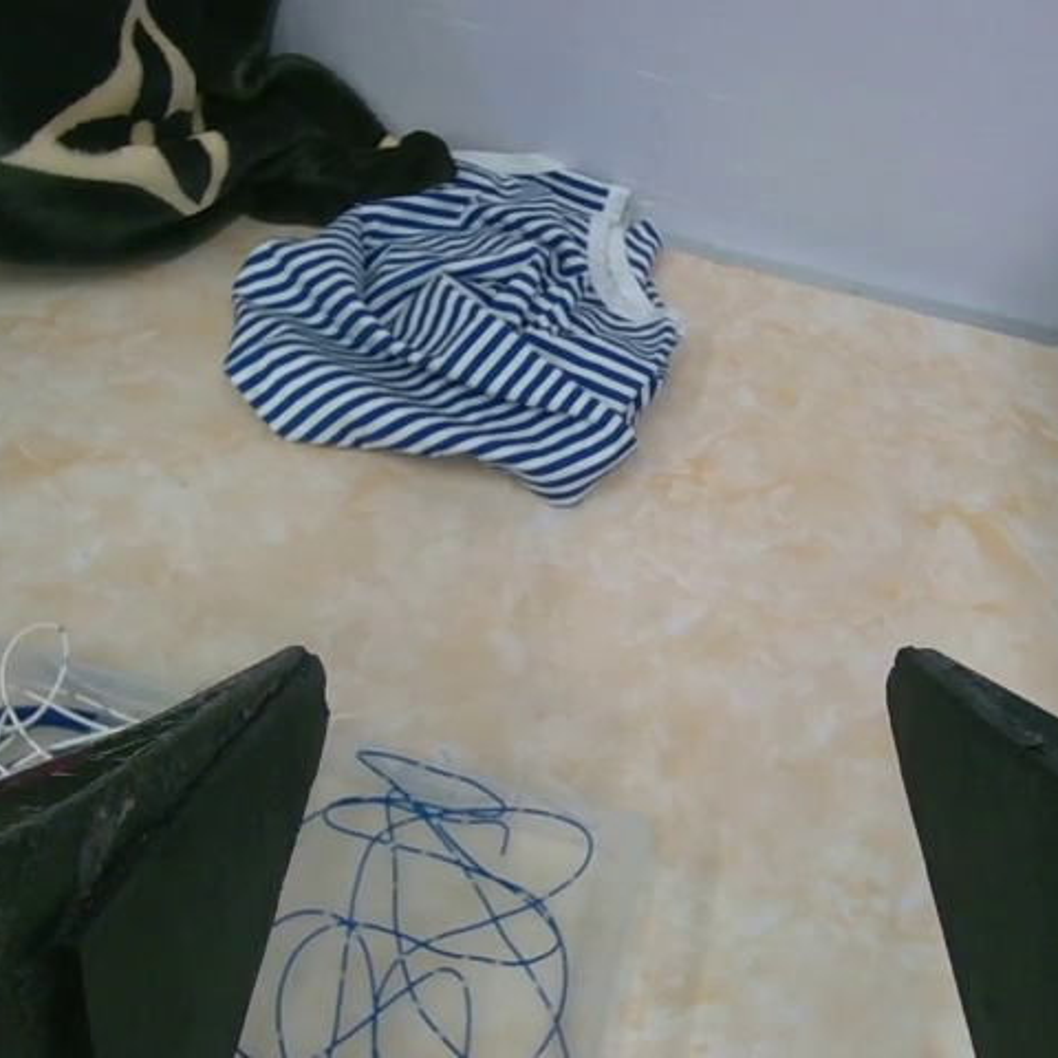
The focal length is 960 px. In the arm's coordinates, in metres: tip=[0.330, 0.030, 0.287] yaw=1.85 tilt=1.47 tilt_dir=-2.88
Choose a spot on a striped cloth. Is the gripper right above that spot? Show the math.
Striped cloth: pixel (459, 329)
Going straight down, the gripper lands at: (509, 976)
Offset right in the image ≈ -0.049 m
Offset up in the image ≈ 0.285 m
Image right, in the arm's axes = (cos(yaw), sin(yaw)) = (cos(1.85), sin(1.85)) = (-0.276, 0.961)
Image up, in the arm's axes = (-sin(yaw), cos(yaw)) = (-0.961, -0.276)
Move = offset right × image right + offset up × image up = -0.049 × (-0.276, 0.961) + 0.285 × (-0.961, -0.276) = (-0.260, -0.126) m
Target = tip + move = (0.330, 0.030) + (-0.260, -0.126) = (0.070, -0.096) m
Distance to move = √((-0.260)² + (-0.126)²) = 0.289 m
Lined up (within 0.02 m)? 0.289 ≥ 0.02, so no
